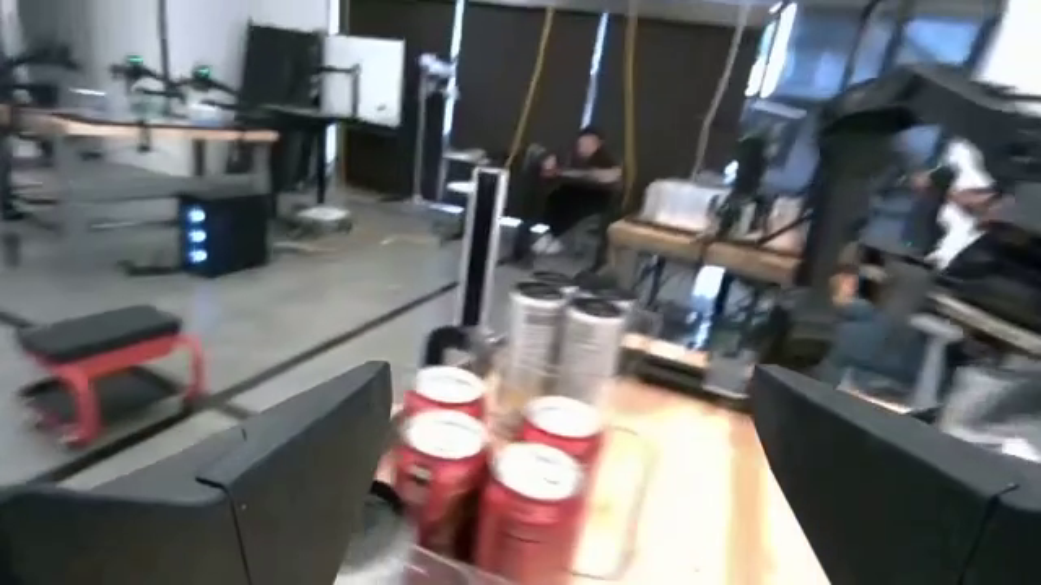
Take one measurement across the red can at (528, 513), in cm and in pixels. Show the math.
Real size ~ 6.1 cm
Edges: (480, 506), (580, 521)
Size in the image = sqrt((580 - 480)**2 + (521 - 506)**2) = 101 px
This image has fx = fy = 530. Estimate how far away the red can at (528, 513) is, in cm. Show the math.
Distance = focal length * real size / size in the image = 530 * 6.1 / 101 = 32.0 cm
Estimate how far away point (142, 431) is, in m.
1.724
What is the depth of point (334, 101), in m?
3.972
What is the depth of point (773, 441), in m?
0.098
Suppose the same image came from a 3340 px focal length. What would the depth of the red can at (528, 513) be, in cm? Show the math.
Distance = focal length * real size / size in the image = 3340 * 6.1 / 101 = 201.7 cm
